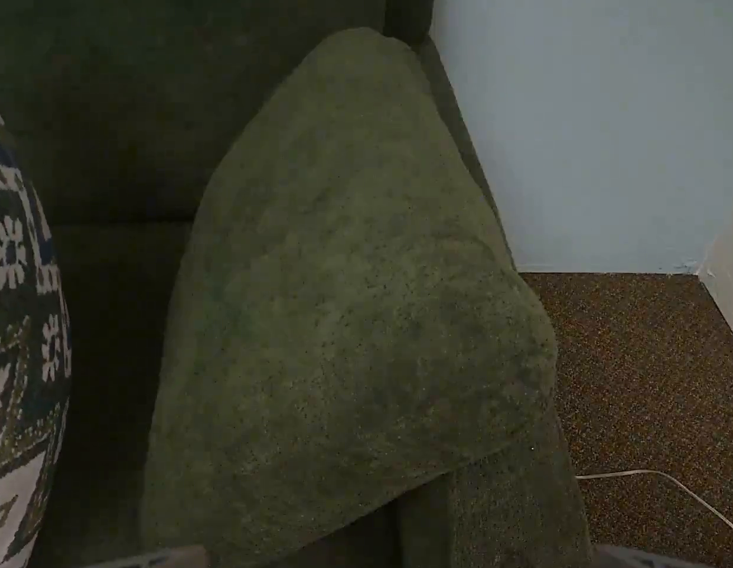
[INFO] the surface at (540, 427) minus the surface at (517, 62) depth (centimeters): -72.8
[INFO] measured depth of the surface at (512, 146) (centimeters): 122.7
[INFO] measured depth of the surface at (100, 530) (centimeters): 42.2
